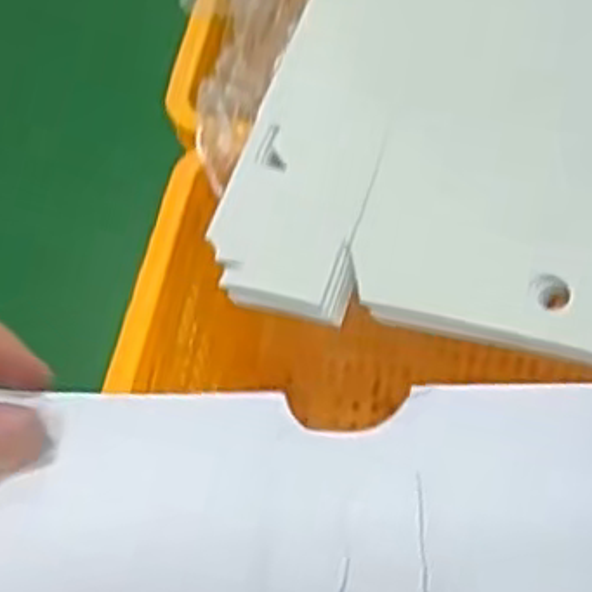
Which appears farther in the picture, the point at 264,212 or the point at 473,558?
the point at 264,212

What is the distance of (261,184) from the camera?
31.80 inches

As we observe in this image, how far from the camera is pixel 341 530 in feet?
0.917

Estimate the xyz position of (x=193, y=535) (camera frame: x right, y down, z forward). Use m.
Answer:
(-0.027, 0.064, 0.283)

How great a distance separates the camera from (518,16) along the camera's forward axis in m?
0.961

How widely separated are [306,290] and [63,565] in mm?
482

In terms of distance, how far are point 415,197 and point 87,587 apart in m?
0.565

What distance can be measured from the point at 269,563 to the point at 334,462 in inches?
1.25

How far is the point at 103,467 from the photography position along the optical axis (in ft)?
0.957

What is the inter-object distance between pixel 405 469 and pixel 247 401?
4.9cm

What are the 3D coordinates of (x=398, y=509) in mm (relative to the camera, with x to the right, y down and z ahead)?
(28, 57, 281)

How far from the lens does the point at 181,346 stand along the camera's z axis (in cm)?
85.0

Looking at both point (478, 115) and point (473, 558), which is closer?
point (473, 558)

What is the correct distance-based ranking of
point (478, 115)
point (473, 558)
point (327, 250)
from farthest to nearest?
point (478, 115) > point (327, 250) > point (473, 558)

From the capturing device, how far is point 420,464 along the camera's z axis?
0.939 ft

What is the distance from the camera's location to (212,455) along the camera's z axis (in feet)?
0.957

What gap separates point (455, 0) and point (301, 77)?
0.632ft

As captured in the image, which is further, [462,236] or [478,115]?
[478,115]

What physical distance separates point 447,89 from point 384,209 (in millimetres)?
162

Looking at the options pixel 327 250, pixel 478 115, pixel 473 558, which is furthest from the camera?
pixel 478 115

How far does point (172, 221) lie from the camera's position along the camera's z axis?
2.663ft

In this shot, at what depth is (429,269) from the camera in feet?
2.509

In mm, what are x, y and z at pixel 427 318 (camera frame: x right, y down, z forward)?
(96, 16, 746)
